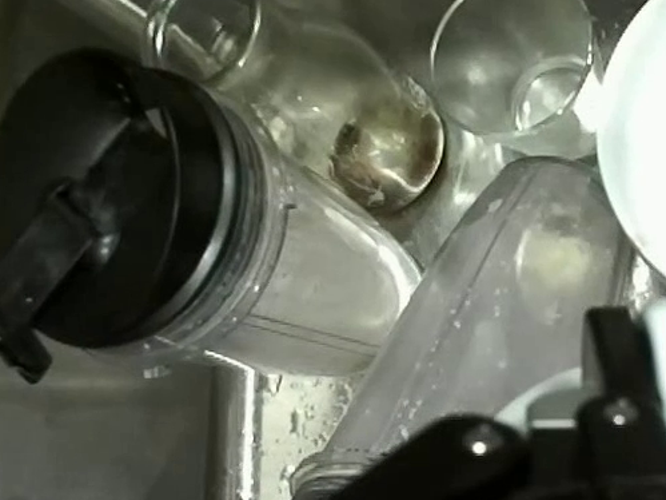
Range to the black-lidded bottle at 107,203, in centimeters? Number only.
33.3
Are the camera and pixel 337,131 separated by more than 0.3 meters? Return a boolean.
true
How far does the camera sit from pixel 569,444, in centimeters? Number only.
12.5
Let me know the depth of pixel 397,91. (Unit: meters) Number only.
0.513
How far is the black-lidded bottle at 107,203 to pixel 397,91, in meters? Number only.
0.219
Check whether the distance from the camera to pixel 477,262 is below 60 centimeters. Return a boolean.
true
